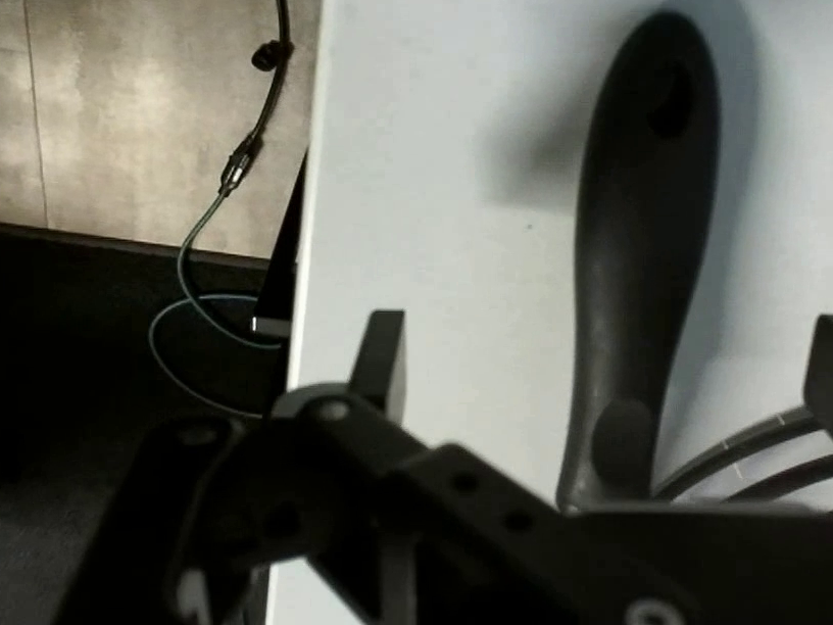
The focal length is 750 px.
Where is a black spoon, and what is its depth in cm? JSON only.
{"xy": [647, 215], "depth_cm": 15.6}
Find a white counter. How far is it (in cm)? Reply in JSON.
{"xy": [447, 146], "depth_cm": 16.7}
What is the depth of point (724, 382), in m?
0.21
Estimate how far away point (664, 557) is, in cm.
8.7
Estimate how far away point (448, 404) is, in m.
0.21
